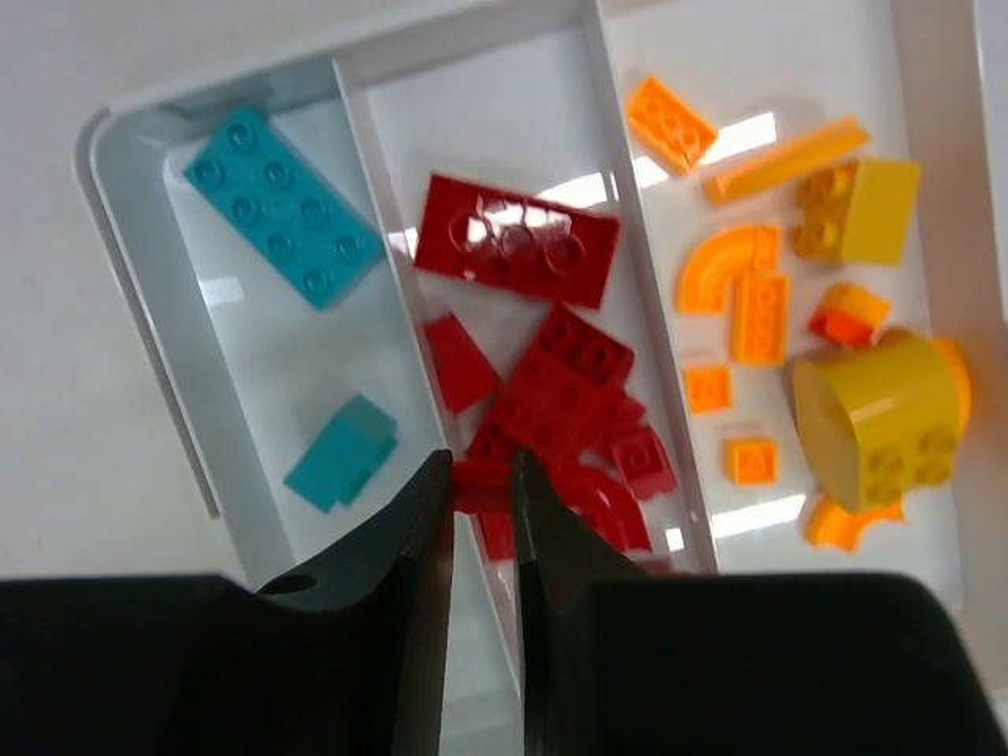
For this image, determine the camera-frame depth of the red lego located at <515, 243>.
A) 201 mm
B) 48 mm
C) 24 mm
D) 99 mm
A
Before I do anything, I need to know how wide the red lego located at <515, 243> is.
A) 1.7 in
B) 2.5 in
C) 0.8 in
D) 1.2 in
D
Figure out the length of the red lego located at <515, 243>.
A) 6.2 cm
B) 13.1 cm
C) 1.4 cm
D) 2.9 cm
A
